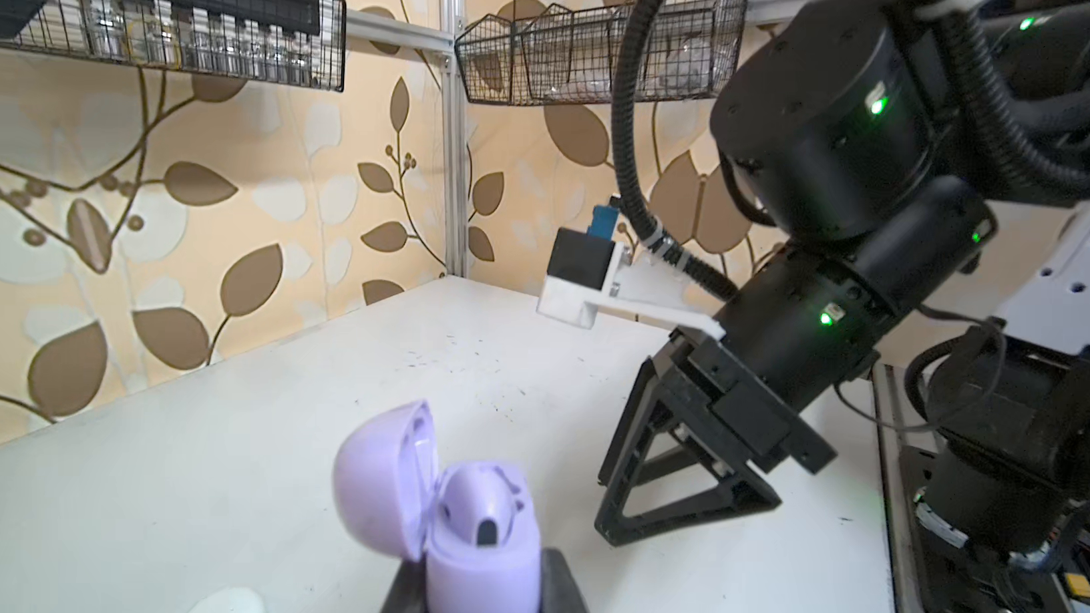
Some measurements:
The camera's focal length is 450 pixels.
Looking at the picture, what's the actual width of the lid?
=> 2 cm
